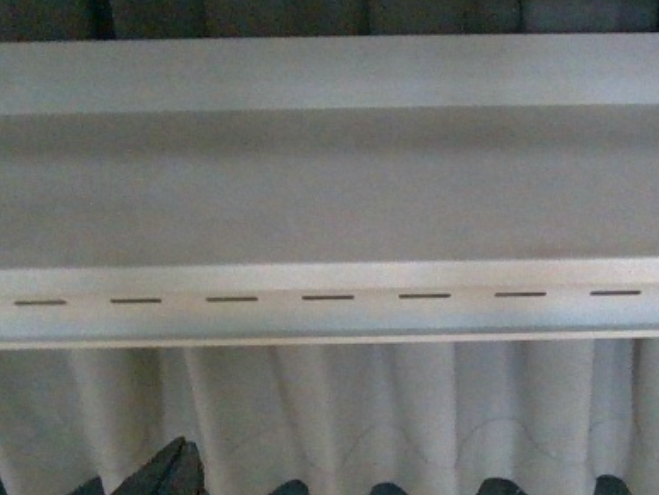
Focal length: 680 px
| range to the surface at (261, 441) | 0.802 meters. |
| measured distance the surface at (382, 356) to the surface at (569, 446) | 0.233 meters. |
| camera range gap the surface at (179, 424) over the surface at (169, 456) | 0.724 meters. |
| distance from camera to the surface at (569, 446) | 0.725 meters. |
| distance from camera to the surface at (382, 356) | 0.758 meters. |
